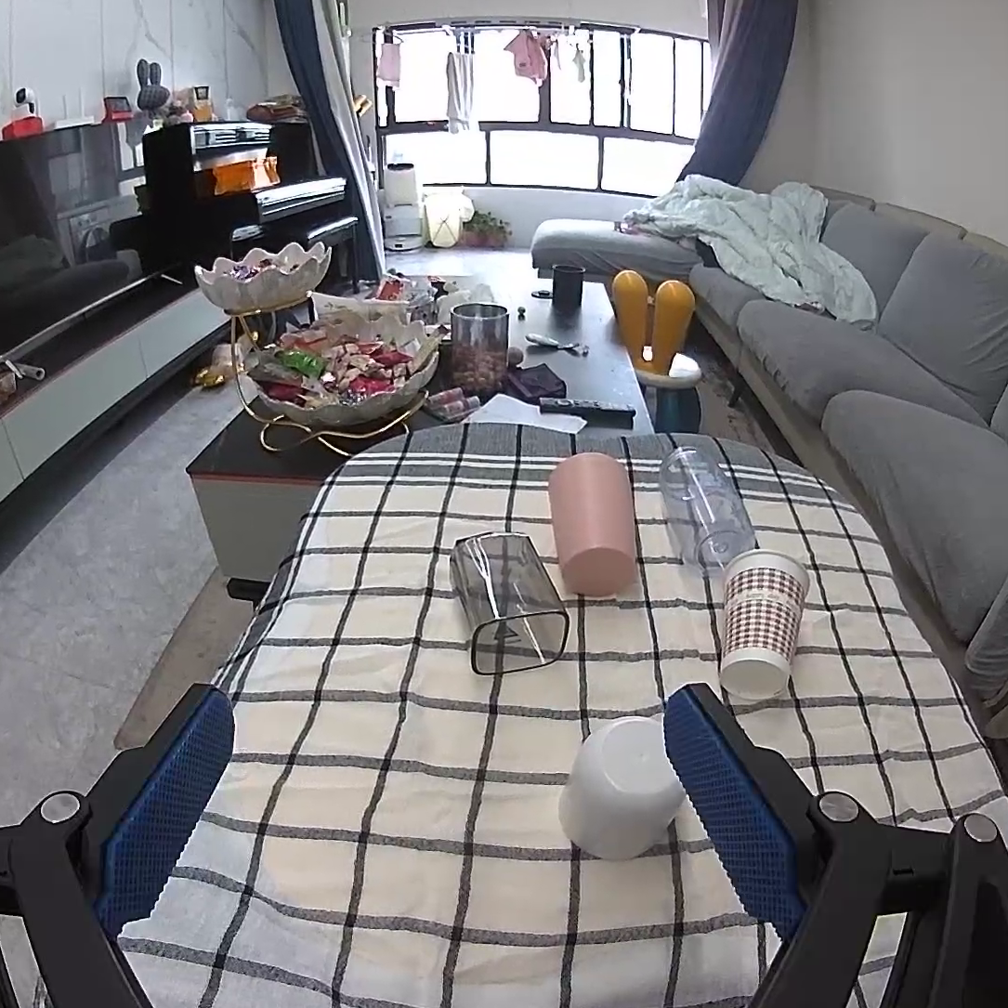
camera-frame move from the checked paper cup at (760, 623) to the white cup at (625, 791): 13 cm left, 6 cm down and 10 cm back
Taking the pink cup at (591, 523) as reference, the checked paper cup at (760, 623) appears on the right side in the photo.
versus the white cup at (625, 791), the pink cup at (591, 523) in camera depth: farther
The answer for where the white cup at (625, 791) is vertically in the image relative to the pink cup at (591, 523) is down.
